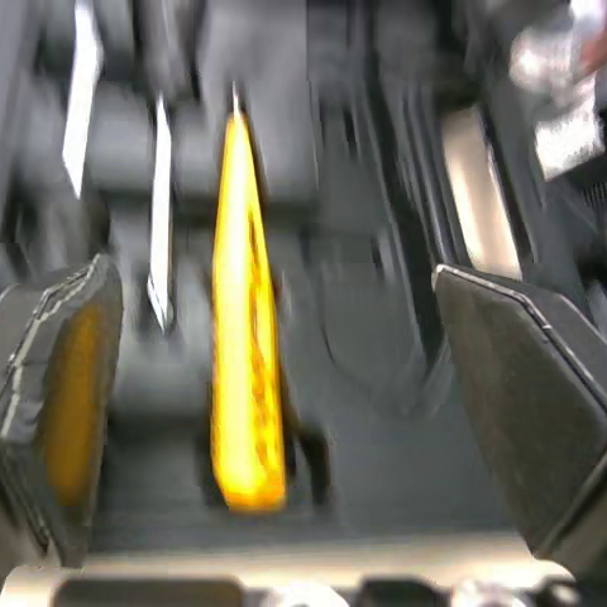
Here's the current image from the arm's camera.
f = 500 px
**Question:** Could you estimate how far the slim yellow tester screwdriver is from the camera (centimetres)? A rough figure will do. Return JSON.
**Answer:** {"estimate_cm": 13}

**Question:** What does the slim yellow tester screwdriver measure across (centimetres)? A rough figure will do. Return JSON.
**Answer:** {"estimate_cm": 2}

